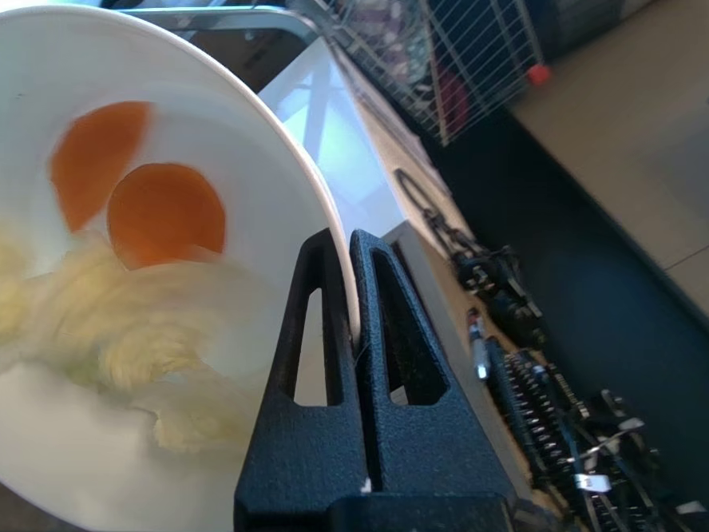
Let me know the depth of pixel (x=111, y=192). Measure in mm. It's about 147 mm away.
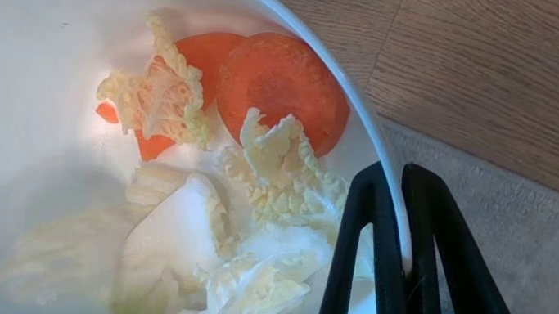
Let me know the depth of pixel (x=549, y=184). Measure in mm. It's about 633 mm away.
